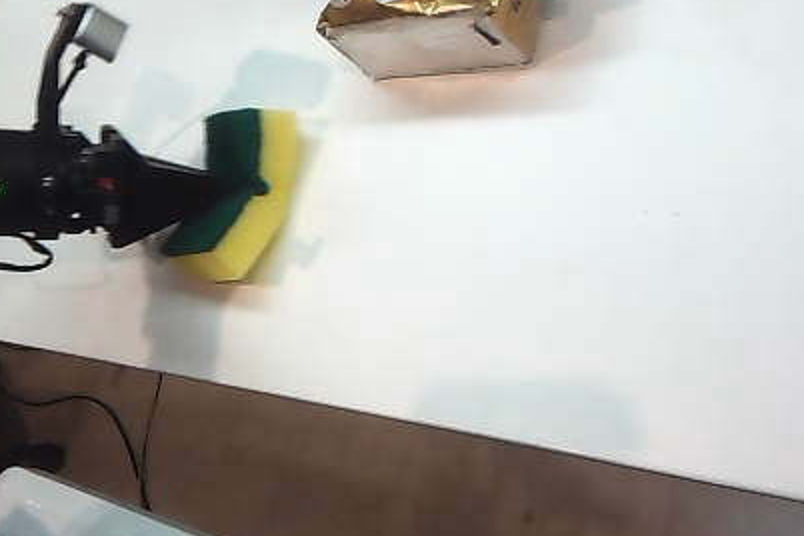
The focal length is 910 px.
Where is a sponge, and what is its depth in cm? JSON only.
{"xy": [219, 245], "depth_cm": 51.9}
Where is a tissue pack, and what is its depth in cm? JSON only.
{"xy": [445, 31], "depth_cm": 41.9}
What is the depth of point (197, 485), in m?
1.646
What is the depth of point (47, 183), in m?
0.490
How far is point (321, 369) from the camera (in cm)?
47.1
